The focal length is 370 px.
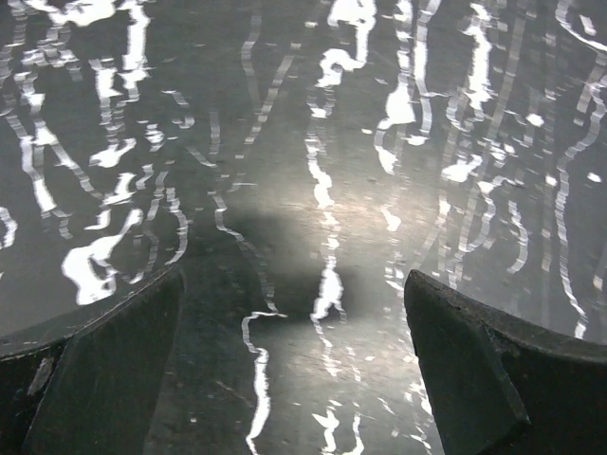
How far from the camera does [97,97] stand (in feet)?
0.64

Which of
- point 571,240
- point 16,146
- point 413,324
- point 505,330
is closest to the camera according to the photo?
point 505,330

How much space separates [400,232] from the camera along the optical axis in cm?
20.5

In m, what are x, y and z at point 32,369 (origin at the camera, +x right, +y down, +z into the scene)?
(-0.048, 0.025, 0.066)

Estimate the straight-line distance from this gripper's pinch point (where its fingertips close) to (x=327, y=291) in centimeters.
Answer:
5.8

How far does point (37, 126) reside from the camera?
192 millimetres

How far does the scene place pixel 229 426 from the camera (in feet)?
0.65

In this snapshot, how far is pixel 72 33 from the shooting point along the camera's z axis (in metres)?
0.19

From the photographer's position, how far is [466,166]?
0.681 ft

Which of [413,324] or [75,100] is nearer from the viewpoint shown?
[413,324]

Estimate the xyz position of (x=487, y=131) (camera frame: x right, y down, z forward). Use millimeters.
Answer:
(107, -56, 209)

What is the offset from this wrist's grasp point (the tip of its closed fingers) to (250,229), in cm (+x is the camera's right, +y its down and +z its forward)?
(-2.3, -1.9, 5.0)

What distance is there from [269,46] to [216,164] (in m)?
0.07

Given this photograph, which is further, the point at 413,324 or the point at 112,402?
the point at 413,324

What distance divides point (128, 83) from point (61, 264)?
10.2cm

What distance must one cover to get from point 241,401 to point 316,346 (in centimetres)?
5.0

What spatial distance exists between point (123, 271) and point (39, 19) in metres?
0.14

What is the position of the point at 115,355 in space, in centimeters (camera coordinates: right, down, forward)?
(-4.7, 3.3, 9.6)

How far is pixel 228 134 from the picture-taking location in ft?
0.65

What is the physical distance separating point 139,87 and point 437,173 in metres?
0.17

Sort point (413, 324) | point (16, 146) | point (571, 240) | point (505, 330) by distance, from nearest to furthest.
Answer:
point (505, 330) < point (413, 324) < point (16, 146) < point (571, 240)

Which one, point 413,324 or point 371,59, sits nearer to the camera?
point 413,324

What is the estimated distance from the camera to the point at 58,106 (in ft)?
0.63

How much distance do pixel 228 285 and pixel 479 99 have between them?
0.572ft

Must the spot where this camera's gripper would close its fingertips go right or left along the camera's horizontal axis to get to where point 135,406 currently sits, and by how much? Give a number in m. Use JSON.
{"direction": "left", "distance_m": 0.045}

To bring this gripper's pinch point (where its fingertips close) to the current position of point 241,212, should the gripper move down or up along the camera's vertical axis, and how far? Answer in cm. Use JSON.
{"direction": "up", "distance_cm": 2.8}

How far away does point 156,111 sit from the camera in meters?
0.20
